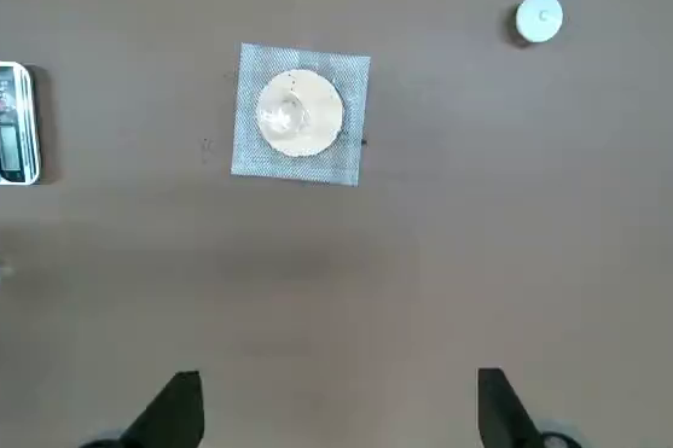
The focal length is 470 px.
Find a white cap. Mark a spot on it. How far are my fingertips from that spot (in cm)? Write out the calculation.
Where the fingertips would meet: pixel (344, 372), depth ≈ 15.6 cm
White cap: pixel (539, 13), depth ≈ 51.8 cm
Ahead = object depth - fingertip depth = 51.8 - 15.6 = 36.2 cm
Right of the fingertips ≈ 19.7 cm
Down from the fingertips ≈ -27.2 cm
Total distance = √(ahead² + right² + down²) = √(36.2² + 19.7² + (-27.2)²) = 49.4 cm
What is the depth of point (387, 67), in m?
0.569
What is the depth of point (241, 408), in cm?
64.9
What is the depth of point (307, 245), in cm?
60.8
